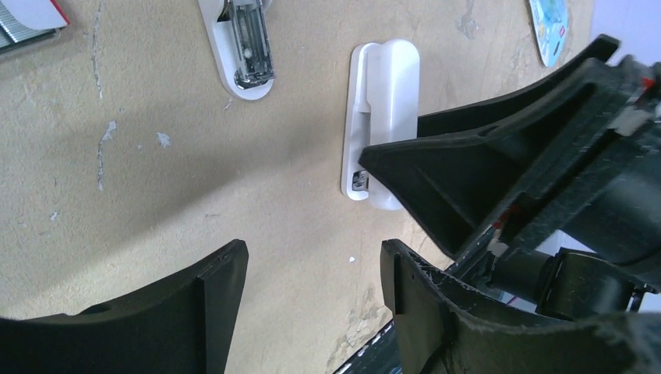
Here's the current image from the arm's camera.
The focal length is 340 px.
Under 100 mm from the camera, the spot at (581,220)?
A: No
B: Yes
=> A
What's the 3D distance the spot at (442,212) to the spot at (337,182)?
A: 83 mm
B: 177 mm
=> A
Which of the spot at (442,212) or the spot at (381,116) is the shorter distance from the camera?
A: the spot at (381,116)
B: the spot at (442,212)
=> B
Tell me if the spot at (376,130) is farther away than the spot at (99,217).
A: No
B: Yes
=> B
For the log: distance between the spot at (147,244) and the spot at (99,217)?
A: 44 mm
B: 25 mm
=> B
